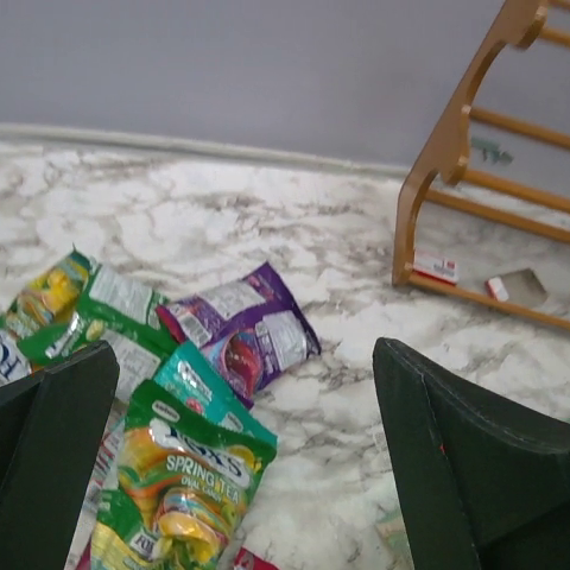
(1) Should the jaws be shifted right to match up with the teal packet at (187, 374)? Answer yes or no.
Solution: no
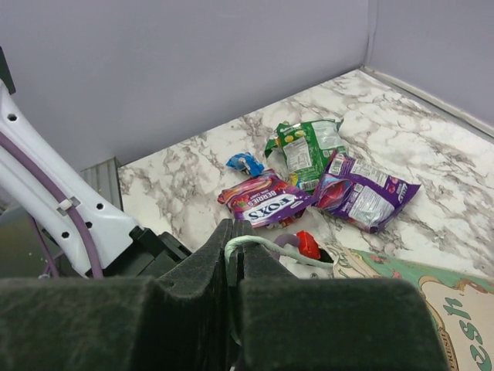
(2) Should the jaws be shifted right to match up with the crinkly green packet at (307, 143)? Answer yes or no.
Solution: yes
